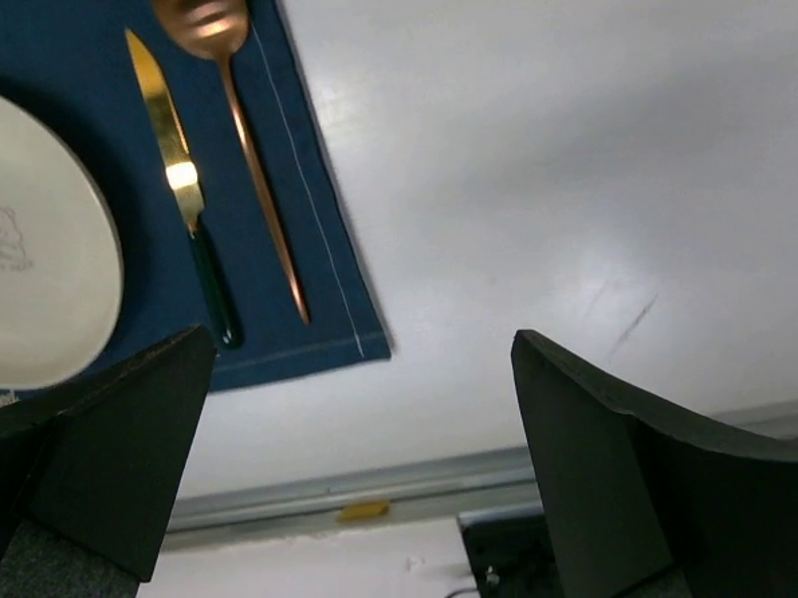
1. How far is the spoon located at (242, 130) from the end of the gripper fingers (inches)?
7.5 inches
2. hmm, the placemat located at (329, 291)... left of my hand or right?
Left
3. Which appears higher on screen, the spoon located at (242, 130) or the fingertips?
The spoon located at (242, 130)
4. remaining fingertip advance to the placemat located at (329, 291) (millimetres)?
120 millimetres
